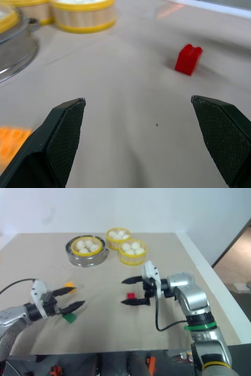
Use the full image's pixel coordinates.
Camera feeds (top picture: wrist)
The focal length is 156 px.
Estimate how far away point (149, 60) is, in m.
0.313
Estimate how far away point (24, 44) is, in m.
0.291
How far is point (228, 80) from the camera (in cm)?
26.4
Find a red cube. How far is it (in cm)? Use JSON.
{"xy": [188, 58], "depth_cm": 25.4}
